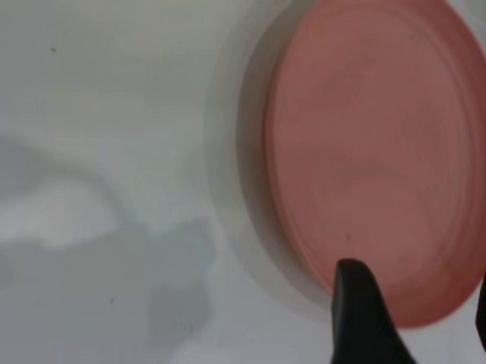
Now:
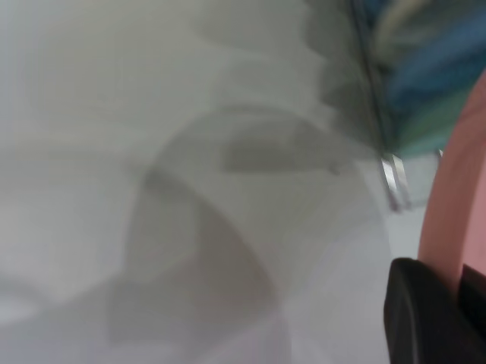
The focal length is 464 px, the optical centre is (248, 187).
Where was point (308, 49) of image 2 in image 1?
out of view
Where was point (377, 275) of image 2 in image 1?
out of view
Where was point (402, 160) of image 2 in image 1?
out of view
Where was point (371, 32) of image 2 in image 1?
out of view
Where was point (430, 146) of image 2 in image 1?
out of view
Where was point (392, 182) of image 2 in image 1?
out of view
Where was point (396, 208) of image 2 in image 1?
out of view
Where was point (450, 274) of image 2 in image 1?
on the gripper
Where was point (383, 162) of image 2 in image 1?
out of view
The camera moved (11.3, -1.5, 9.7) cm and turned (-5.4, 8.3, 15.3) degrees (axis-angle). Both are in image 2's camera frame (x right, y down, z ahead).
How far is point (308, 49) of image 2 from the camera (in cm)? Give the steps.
In image 1: out of view, so can't triangulate
Depth by eye: about 28.4 cm
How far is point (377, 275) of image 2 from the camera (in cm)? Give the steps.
In image 1: out of view, so can't triangulate
Depth by eye: about 29.6 cm
